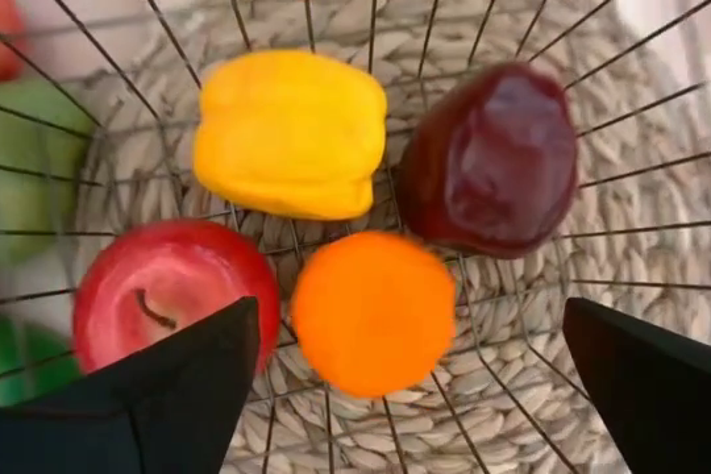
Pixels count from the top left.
Aiming the end effector at the dark red apple seen at 495,157 requires, in the camera image, a move up.
The left/right gap between the gripper fingers and the dark red apple seen at 495,157 measures 3.6 centimeters to the right.
In the wrist camera frame, the gripper points at the yellow pepper seen at 290,132 by going up.
The yellow pepper seen at 290,132 lies to the gripper's left.
